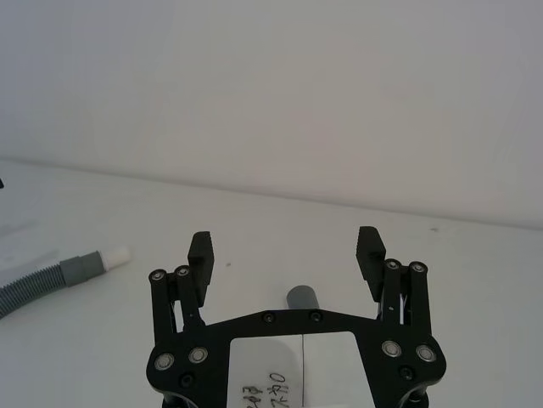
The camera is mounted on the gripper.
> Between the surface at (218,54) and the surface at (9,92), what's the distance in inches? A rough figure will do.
Straight line: 13 inches.
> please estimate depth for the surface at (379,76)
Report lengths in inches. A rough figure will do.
The camera is 16 inches from the surface at (379,76).
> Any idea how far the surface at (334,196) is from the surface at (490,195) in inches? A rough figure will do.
It's about 9 inches.
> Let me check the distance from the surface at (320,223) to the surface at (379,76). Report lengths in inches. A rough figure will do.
Just about 8 inches.
